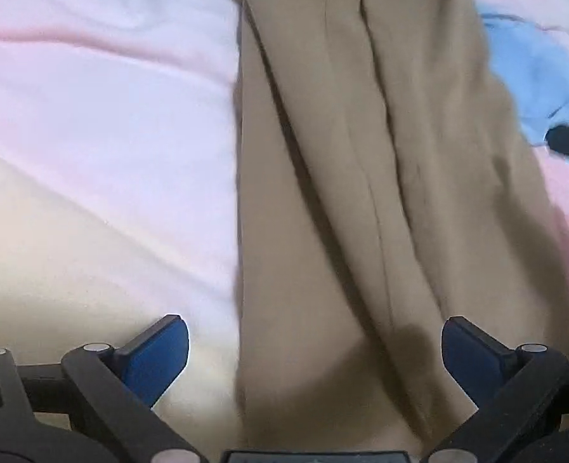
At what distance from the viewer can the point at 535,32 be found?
0.504 m

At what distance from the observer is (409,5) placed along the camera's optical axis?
1.150 feet

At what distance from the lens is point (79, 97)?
0.695 ft

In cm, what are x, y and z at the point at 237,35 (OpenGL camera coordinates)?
(-3.0, 11.9, -27.3)

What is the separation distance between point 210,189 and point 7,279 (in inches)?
4.04

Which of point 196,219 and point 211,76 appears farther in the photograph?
point 211,76

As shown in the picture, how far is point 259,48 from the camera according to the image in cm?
27.0

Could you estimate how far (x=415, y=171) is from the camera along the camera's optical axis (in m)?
0.261

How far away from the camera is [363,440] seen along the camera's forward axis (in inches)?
7.73

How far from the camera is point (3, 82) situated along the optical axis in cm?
19.7

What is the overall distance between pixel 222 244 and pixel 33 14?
16.8cm

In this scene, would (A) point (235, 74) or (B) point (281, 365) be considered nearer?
(B) point (281, 365)

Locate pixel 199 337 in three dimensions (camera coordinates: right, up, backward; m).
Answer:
(-0.036, -0.044, -0.194)

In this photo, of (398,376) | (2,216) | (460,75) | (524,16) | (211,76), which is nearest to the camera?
(2,216)

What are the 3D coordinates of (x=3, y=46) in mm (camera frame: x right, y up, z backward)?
(-149, 94, -203)

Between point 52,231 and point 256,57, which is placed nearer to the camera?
point 52,231

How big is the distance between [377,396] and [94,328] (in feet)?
0.419

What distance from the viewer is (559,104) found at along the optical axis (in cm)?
45.2

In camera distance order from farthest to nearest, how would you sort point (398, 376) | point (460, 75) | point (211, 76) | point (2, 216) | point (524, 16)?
point (524, 16)
point (460, 75)
point (211, 76)
point (398, 376)
point (2, 216)

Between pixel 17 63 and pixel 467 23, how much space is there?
0.351m

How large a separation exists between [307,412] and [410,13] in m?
0.307

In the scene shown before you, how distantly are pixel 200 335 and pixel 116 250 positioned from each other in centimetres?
5.0

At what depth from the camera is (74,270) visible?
0.595 feet
